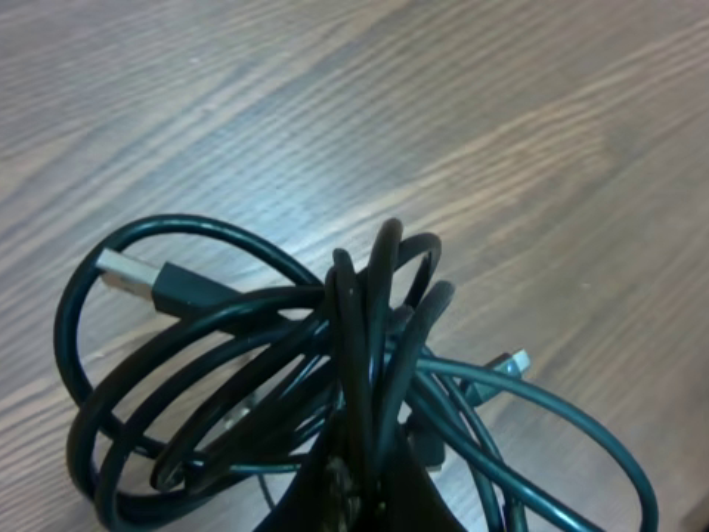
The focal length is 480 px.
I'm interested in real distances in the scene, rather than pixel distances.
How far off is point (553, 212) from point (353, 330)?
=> Close to 12.9 in.
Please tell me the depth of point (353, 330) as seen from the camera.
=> I'd estimate 3.4 in.
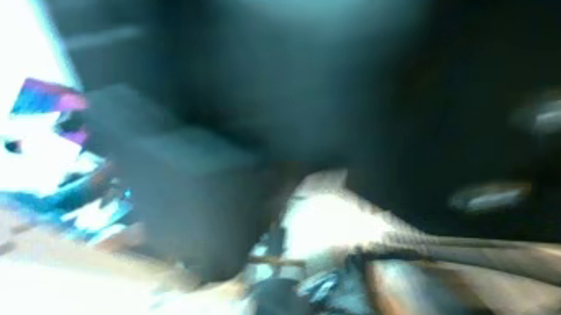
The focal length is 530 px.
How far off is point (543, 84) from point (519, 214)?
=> Close to 1.1 in.
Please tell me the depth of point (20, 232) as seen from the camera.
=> I'd estimate 13.6 in.
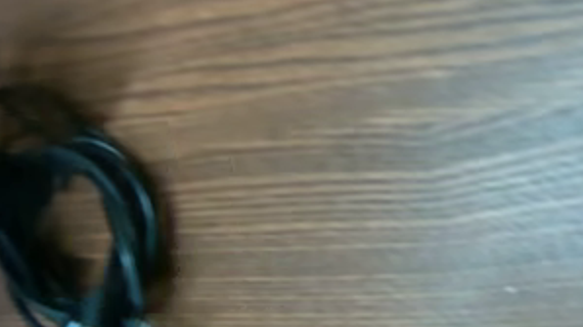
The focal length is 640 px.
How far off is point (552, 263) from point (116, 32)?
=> Close to 9.4 in.
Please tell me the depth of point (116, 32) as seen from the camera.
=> I'd estimate 13.4 in.
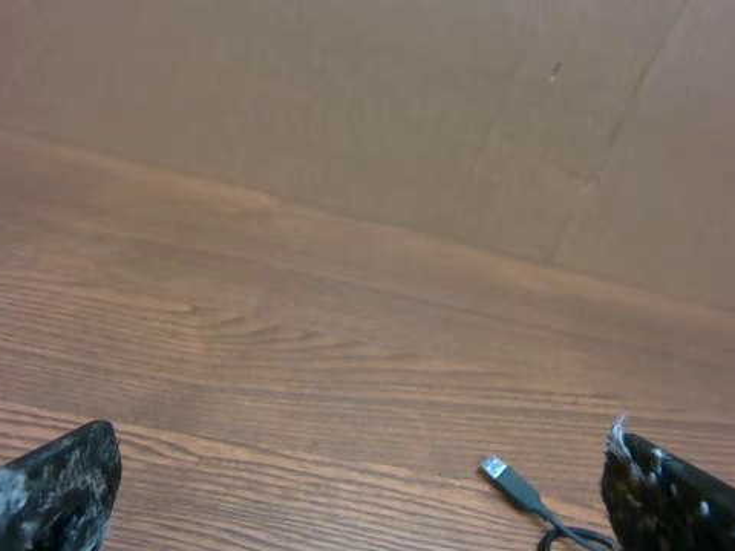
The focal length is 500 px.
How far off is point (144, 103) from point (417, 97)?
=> Close to 12.1 in.
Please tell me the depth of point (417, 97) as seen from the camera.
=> I'd estimate 22.0 in.
